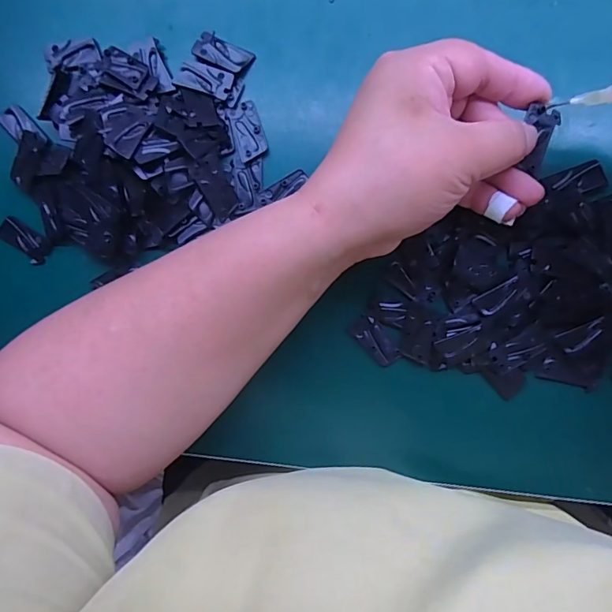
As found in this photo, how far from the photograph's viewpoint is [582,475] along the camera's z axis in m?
0.272

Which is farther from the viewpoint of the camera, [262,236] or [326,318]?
[326,318]

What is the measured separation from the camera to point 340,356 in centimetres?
28.0

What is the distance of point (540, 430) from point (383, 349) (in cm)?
10.3

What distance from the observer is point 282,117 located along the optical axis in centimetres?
27.4

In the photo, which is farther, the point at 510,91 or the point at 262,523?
the point at 510,91

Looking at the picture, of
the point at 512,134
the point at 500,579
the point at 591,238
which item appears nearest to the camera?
the point at 500,579

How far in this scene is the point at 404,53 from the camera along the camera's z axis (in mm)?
206

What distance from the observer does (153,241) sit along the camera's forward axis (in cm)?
28.0

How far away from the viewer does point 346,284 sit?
0.275m

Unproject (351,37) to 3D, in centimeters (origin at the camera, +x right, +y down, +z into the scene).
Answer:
(2.6, -15.5, 26.7)

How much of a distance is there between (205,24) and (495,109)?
173mm

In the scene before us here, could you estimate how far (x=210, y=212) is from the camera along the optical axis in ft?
0.895

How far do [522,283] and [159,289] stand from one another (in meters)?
0.194

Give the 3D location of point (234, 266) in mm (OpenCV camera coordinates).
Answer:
(-33, -18, 212)

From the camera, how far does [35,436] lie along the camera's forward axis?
21.4 cm

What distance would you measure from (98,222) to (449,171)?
0.201m

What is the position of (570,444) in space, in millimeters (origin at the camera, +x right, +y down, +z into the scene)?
(155, 81, 272)

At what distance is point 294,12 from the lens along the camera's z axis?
10.64 inches

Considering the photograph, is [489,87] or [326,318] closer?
[489,87]

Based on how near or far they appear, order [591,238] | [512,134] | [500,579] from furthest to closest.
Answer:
[591,238]
[512,134]
[500,579]

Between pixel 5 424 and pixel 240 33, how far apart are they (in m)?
0.245

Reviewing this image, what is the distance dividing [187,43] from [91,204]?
0.362ft
